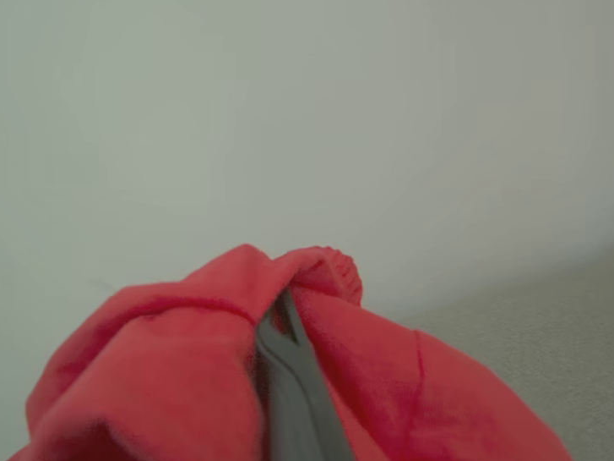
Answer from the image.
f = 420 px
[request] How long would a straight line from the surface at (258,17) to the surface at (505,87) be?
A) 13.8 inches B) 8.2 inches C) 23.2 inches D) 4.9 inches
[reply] A
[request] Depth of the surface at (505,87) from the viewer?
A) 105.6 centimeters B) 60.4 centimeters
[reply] B
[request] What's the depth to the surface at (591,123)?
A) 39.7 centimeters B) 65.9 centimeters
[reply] B
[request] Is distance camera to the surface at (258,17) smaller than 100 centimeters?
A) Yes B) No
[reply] A
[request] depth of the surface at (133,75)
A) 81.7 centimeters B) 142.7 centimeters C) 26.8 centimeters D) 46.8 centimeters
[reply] D
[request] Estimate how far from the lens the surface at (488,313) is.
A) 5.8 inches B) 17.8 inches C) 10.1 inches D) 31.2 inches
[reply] B
